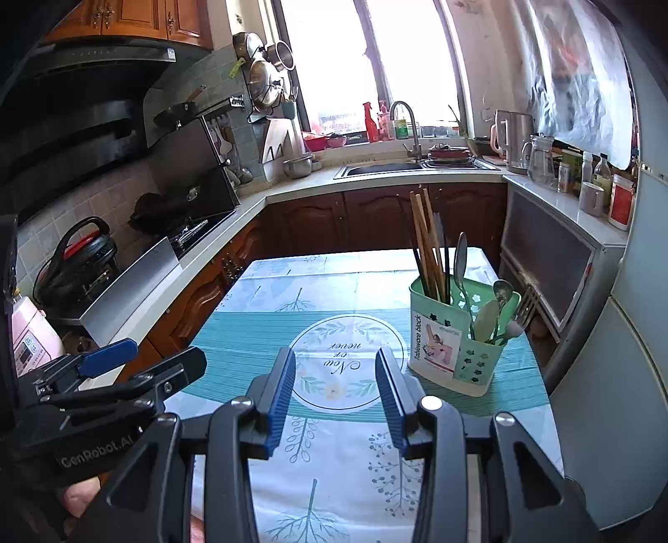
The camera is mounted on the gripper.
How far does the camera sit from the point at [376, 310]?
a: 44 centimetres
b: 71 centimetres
a
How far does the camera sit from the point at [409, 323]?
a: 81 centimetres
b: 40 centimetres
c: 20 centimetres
b
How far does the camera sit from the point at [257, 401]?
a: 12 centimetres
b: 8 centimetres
b
